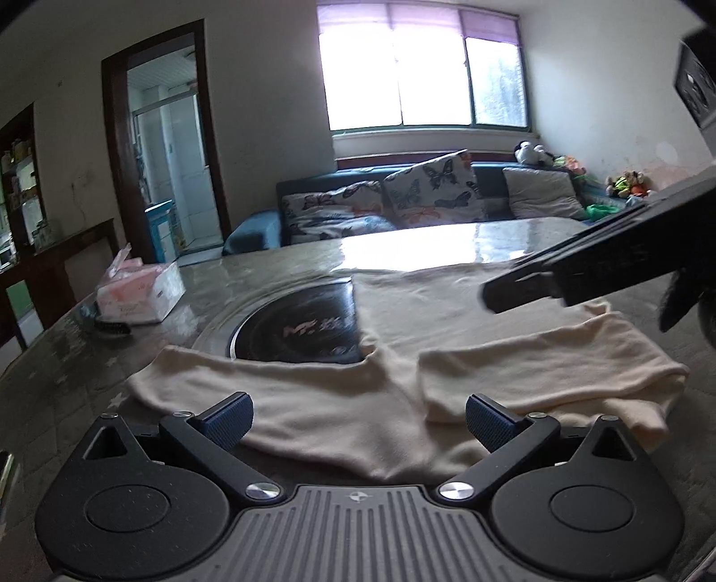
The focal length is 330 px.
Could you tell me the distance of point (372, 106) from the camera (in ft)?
7.985

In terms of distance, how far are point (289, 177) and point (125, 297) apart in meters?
1.807

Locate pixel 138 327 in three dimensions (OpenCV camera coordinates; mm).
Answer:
(-308, 17, 388)

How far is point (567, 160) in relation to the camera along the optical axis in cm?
209.8

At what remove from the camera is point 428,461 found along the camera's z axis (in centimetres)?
16.8

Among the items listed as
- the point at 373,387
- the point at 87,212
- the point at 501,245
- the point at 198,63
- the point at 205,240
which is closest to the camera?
the point at 373,387

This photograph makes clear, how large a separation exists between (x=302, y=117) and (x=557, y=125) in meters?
2.182

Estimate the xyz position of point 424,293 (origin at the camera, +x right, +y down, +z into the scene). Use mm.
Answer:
(73, -25, 380)

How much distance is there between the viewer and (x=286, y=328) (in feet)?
1.167

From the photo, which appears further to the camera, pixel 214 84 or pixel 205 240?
pixel 205 240

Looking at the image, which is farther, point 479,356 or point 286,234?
point 286,234

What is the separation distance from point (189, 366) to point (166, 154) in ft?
13.745

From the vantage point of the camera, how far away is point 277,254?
0.600 meters

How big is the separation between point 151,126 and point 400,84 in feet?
9.770

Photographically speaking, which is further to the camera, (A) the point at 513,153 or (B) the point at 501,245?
(A) the point at 513,153

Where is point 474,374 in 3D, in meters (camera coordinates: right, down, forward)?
(0.086, 0.045, 0.239)

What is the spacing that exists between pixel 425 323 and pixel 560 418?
0.170 meters

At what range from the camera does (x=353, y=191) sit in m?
1.865

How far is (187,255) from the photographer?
10.978 ft

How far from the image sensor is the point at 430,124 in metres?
2.544

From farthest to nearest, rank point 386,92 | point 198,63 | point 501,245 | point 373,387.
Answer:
point 386,92, point 198,63, point 501,245, point 373,387

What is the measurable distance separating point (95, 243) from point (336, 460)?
2.527 meters

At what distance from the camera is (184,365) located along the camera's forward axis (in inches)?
11.32
